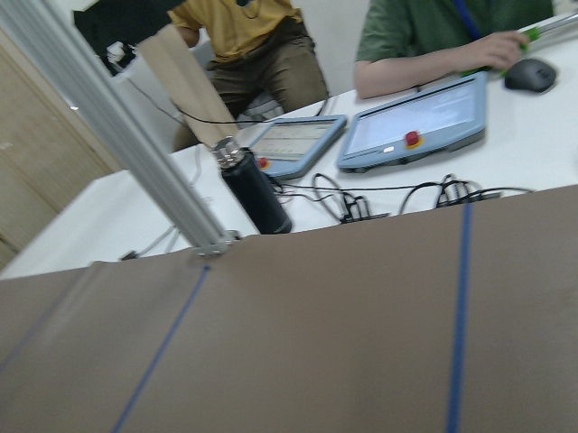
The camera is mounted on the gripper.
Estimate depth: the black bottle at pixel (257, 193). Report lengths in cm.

Roughly 74.1 centimeters.

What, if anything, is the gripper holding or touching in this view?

No gripper fingers are visible, and nothing can be seen being held or touched by it.

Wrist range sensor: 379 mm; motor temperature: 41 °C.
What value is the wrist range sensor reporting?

The wrist range sensor is reporting 379 mm.

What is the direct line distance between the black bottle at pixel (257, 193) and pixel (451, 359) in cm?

Somewhere around 44.6 centimeters.

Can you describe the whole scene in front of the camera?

A brown surface marked with blue lines fills the foreground, with a metal post rising at its edge. Behind it is a white table holding a dark bottle, two blue-framed tablet-like devices with red buttons, black cables and a computer mouse. Two people, one in a yellow top and one in a green top, are at the far side of the table.

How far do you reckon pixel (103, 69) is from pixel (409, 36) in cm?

About 79.3 centimeters, straight-line.

